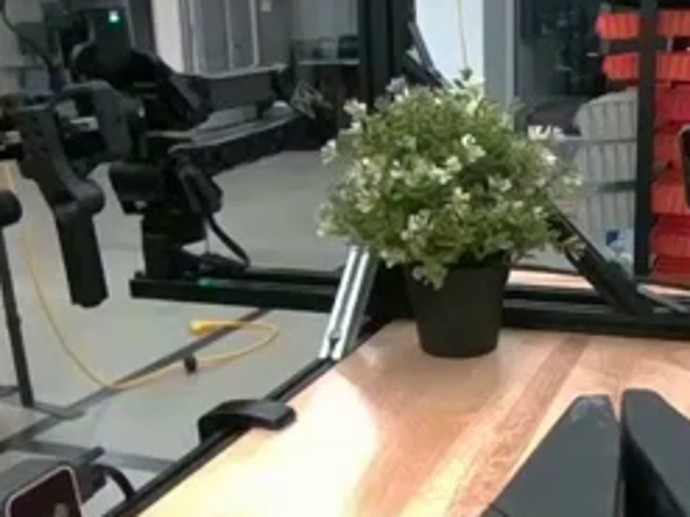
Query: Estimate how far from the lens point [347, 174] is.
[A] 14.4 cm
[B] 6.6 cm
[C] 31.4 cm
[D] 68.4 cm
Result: [D]
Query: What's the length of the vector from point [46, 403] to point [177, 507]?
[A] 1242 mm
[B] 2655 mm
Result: [B]
